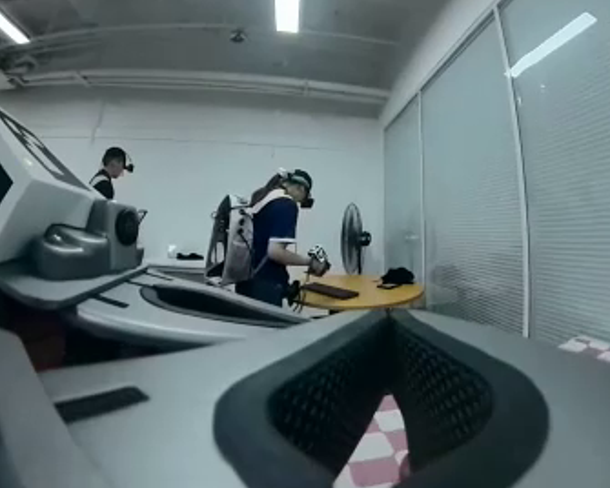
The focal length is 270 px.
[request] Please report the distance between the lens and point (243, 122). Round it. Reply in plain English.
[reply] About 3.15m from the camera.
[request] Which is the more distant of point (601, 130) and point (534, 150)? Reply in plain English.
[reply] My answer is point (534, 150).
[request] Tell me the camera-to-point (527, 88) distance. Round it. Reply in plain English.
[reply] The depth is 0.79m.
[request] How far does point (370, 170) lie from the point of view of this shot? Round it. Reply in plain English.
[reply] It's 3.09m away.
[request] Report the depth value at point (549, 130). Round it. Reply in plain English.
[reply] Its depth is about 0.72m.
